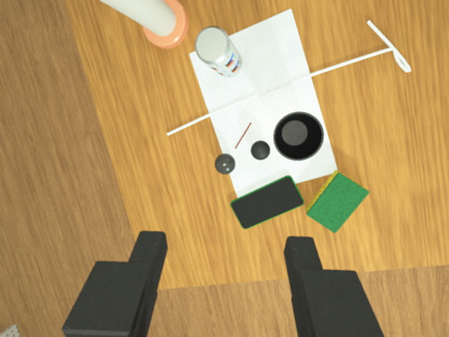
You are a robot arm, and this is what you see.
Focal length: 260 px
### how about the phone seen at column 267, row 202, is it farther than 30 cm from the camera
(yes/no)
Yes

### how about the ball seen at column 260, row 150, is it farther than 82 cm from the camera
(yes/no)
No

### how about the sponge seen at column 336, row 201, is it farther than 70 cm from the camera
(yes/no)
No

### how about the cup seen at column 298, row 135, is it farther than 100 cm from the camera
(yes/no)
No

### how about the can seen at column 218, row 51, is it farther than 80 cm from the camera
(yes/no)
No

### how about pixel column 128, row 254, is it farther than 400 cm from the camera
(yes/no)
No

